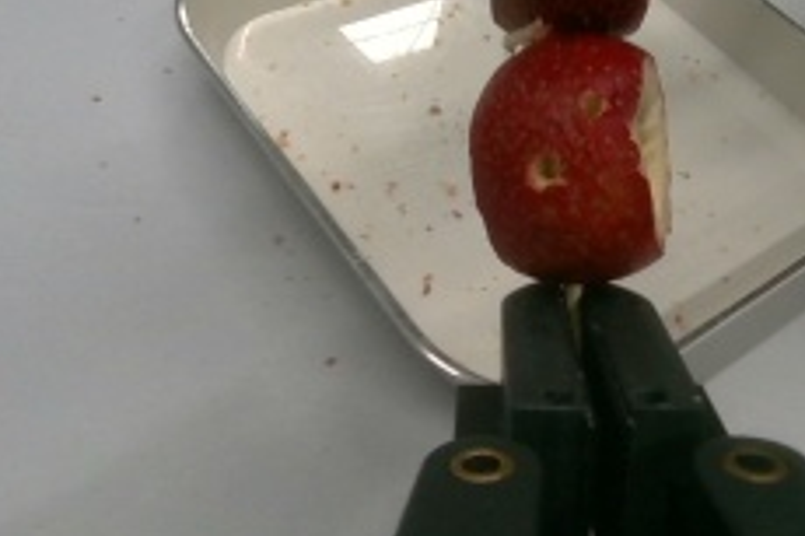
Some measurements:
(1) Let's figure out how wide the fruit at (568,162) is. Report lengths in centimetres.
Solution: 2.3 centimetres
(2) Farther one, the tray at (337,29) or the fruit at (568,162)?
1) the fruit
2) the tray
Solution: 2
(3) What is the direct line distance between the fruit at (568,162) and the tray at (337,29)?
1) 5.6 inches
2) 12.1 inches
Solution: 1
